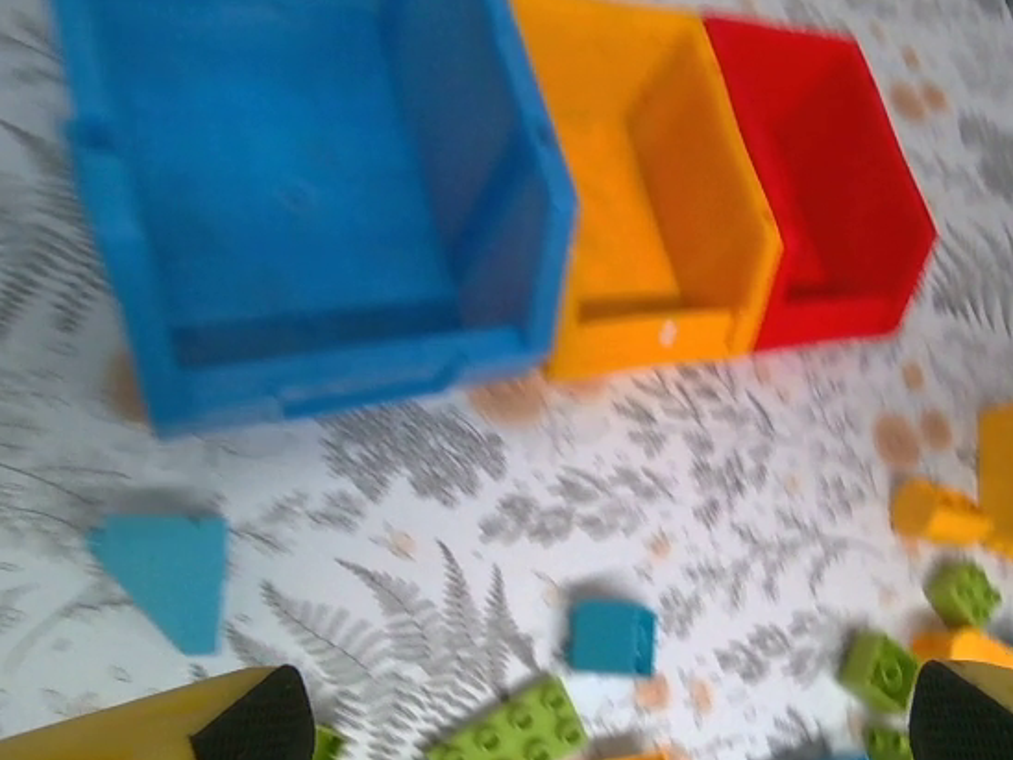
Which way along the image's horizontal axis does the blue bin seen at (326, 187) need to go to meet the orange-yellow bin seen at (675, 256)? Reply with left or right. right
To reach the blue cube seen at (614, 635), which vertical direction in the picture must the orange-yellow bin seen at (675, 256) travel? down
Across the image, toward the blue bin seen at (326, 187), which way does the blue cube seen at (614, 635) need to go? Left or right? left
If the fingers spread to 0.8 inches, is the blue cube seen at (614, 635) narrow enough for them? no
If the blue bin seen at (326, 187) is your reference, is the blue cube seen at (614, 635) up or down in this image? down
